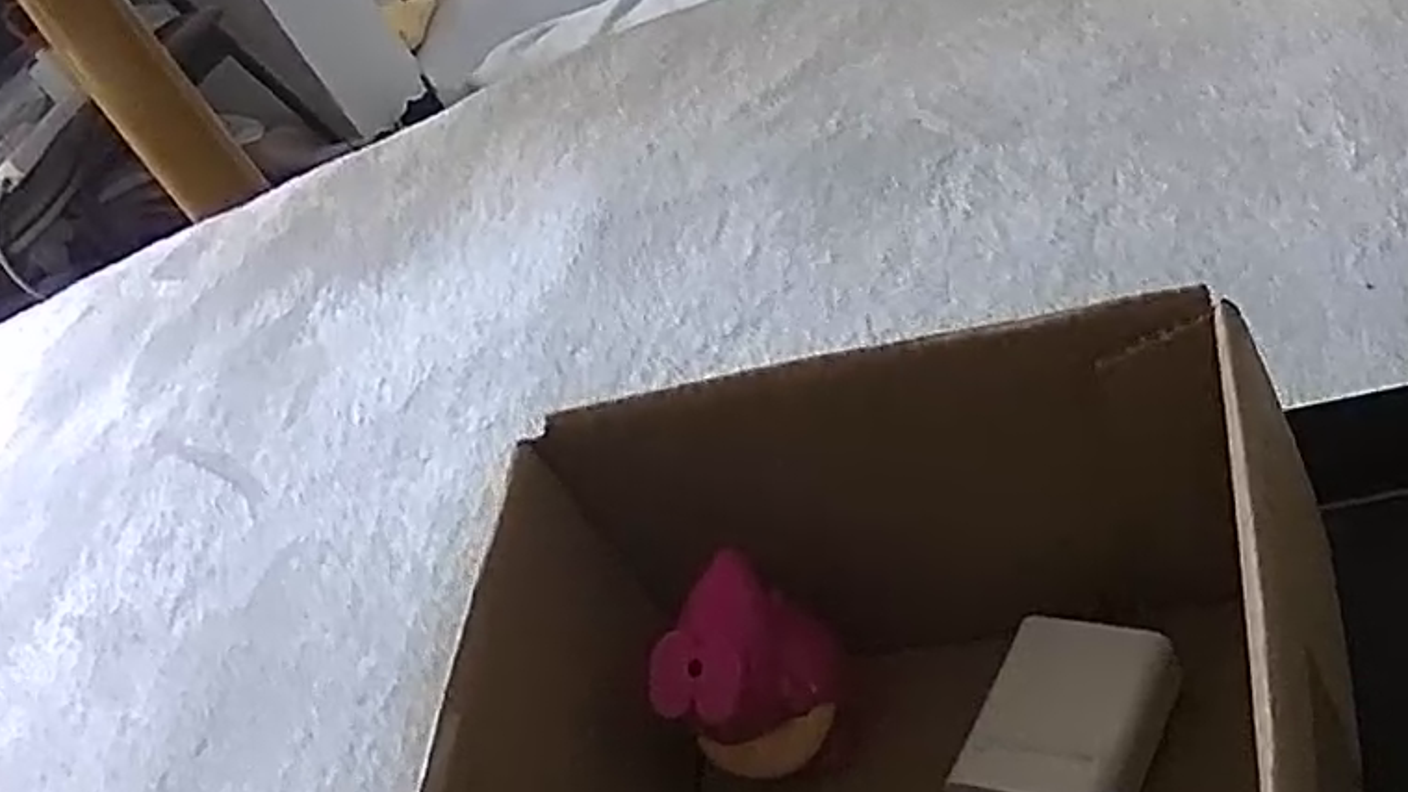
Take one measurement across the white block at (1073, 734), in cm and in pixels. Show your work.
Real span: about 3.7 cm
Endpoints: (986, 697), (1148, 767)
Span in pixels = sqrt((1148 - 986)^2 + (767 - 697)^2) = 176 px
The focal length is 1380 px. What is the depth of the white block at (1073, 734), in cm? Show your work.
Depth = focal length * real span / span in pixels = 1380 * 3.7 / 176 = 29.0 cm
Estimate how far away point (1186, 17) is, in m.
0.496
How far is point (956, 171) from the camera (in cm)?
48.9
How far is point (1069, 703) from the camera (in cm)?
28.1
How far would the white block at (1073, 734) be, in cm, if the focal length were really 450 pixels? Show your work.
Depth = focal length * real span / span in pixels = 450 * 3.7 / 176 = 9.5 cm
